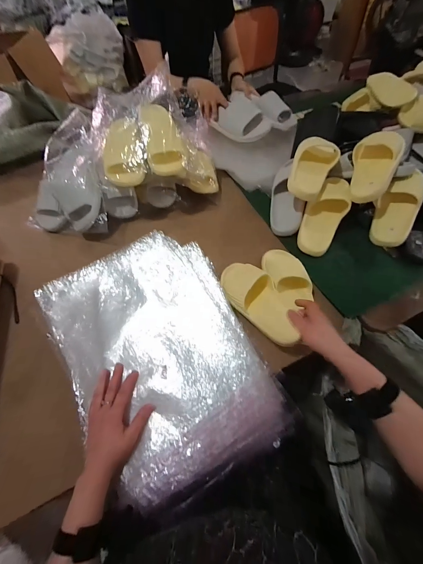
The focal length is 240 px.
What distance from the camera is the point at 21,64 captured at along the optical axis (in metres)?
1.574

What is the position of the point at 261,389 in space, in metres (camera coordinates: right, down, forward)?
(0.094, 0.205, 0.457)

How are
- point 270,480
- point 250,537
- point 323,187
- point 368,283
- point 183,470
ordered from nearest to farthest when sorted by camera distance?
1. point 250,537
2. point 183,470
3. point 270,480
4. point 368,283
5. point 323,187

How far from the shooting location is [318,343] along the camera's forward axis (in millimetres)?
427

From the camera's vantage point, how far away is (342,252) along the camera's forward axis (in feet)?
2.160

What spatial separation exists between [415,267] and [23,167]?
1.285m

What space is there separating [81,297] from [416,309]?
0.775m

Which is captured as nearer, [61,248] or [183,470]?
[183,470]

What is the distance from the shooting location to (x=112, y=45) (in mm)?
2045

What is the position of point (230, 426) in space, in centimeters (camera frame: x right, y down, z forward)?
(3.4, 26.1, 43.4)

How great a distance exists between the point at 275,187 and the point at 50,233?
26.99 inches

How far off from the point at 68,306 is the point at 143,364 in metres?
0.195

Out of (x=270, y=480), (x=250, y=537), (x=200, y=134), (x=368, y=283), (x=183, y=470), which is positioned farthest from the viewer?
(x=200, y=134)

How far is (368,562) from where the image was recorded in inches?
15.94

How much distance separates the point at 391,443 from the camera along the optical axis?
0.360 metres

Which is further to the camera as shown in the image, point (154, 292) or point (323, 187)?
point (323, 187)

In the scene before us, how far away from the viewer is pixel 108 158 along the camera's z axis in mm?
615

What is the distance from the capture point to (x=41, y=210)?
0.678 meters

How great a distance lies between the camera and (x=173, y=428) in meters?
0.432

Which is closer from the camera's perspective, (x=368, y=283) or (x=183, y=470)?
(x=183, y=470)

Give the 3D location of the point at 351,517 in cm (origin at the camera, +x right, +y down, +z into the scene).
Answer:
(25.6, 43.1, 44.0)

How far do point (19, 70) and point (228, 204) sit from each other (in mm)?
1801

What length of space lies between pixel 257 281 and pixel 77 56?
2.563 meters
